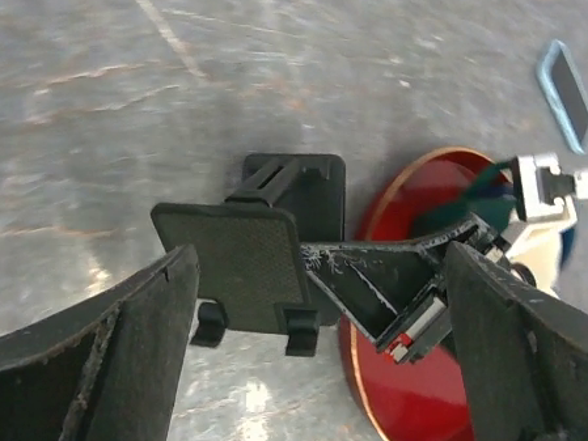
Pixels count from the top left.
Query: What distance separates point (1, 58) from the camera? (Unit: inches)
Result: 11.0
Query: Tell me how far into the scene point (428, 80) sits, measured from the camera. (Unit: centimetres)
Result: 49.8
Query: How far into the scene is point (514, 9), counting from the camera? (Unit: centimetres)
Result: 59.6
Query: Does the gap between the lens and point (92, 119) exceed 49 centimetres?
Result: nope
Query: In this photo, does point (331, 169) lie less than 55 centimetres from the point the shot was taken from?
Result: yep
